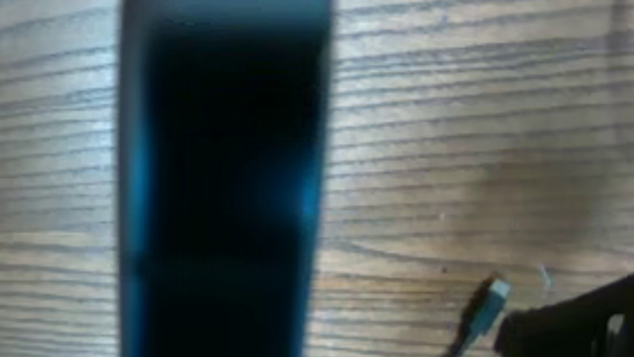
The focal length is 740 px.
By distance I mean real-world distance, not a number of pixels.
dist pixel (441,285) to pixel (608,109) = 11.5 cm.
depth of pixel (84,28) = 30.3 cm.
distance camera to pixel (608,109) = 38.8 cm.
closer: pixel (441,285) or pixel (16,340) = Pixel (16,340).
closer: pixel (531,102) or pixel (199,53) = Pixel (199,53).
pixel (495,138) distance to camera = 37.0 cm.
